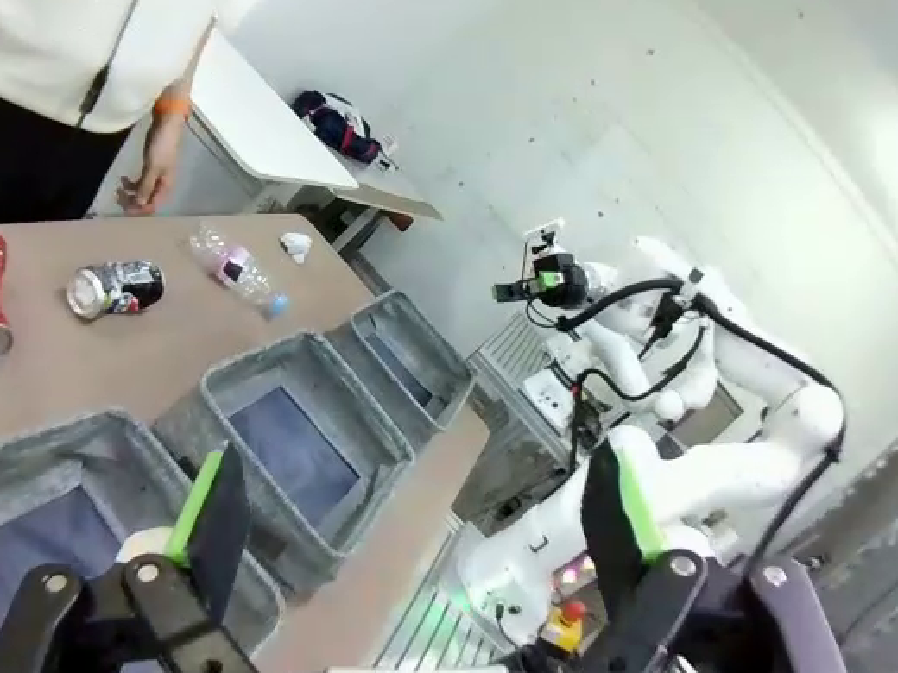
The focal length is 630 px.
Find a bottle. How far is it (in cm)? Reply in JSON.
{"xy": [225, 261], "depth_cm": 85.9}
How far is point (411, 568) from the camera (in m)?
0.724
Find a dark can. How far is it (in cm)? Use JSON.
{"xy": [128, 287], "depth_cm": 65.4}
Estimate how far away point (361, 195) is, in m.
2.499
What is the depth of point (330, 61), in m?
2.865
